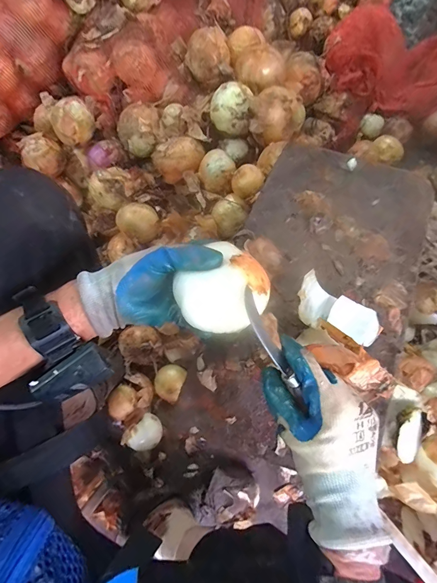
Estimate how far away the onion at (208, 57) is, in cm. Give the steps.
Edges: (210, 26), (210, 89)
Real size ~ 13.0 cm
Apparent size = 89 - 26 = 63 px
Focal length ~ 330 px
Depth = focal length * real size / apparent size = 330 * 13.0 / 63 = 68.1 cm
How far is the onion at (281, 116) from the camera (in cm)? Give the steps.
Edges: (276, 85), (276, 142)
Real size ~ 10.7 cm
Apparent size = 142 - 85 = 57 px
Depth = focal length * real size / apparent size = 330 * 10.7 / 57 = 61.9 cm
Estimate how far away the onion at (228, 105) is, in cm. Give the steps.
Edges: (231, 81), (231, 136)
Real size ~ 10.8 cm
Apparent size = 136 - 81 = 55 px
Depth = focal length * real size / apparent size = 330 * 10.8 / 55 = 64.8 cm
